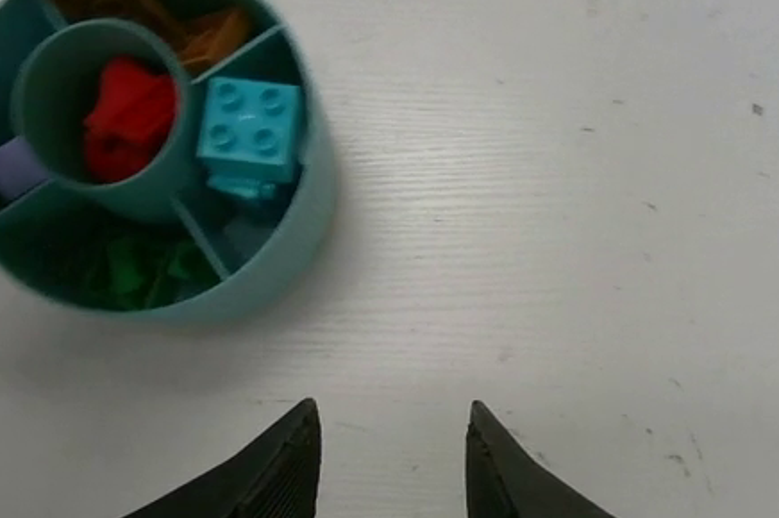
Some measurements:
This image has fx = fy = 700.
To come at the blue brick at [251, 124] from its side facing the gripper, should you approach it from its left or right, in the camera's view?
Right.
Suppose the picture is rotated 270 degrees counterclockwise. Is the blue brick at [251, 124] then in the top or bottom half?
Top.
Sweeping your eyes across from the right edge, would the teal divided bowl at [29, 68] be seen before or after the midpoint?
After.
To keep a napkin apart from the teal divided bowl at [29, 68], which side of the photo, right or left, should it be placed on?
Right.
